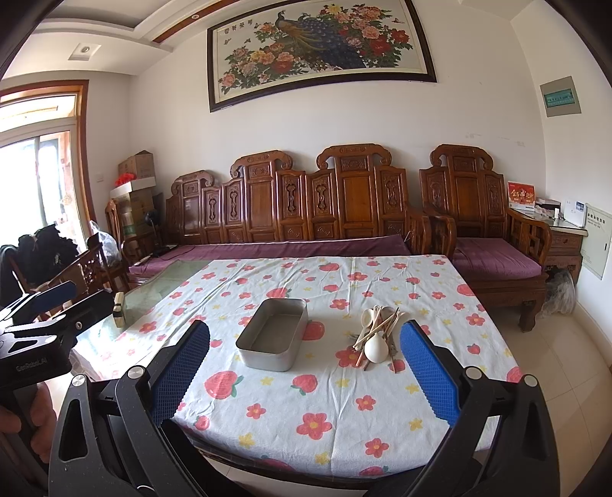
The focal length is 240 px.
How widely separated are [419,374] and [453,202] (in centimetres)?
163.1

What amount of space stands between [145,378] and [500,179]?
195.7 centimetres

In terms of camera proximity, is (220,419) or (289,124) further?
(289,124)

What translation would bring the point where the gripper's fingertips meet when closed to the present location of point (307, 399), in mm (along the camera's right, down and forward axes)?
(4, 221, 244)

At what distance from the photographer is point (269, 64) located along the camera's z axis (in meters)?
1.360

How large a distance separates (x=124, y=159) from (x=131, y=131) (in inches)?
14.38

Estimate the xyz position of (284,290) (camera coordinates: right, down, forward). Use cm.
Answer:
(-6.8, 10.8, 77.7)

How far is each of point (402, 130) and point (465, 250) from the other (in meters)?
0.915

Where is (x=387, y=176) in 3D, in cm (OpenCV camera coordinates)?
(55.4, -55.1, 145.1)

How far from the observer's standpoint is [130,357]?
1.560ft

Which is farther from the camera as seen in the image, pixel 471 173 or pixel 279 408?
pixel 471 173

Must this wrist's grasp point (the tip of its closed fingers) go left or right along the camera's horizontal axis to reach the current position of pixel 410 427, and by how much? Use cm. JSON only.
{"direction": "right", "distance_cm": 17.0}

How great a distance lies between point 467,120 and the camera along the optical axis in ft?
3.856

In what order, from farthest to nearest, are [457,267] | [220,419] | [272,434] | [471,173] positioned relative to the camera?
[471,173] > [457,267] > [220,419] > [272,434]

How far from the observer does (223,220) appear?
1828mm

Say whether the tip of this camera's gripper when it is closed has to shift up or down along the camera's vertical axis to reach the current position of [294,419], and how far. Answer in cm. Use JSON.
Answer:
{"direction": "down", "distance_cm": 23.9}

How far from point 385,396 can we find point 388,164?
145.3 centimetres

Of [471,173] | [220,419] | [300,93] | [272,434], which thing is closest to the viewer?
[272,434]

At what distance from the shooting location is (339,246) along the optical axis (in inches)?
56.56

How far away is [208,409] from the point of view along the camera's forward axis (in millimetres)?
353

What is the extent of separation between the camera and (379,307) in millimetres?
571

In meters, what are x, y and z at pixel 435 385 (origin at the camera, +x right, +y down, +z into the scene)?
(0.054, 0.052, 0.075)

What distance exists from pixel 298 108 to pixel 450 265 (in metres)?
1.457

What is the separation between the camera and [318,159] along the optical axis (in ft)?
5.094

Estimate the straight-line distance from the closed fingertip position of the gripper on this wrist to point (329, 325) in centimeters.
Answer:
47.1

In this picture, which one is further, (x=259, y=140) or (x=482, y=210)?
(x=259, y=140)

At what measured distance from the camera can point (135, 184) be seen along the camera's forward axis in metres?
1.669
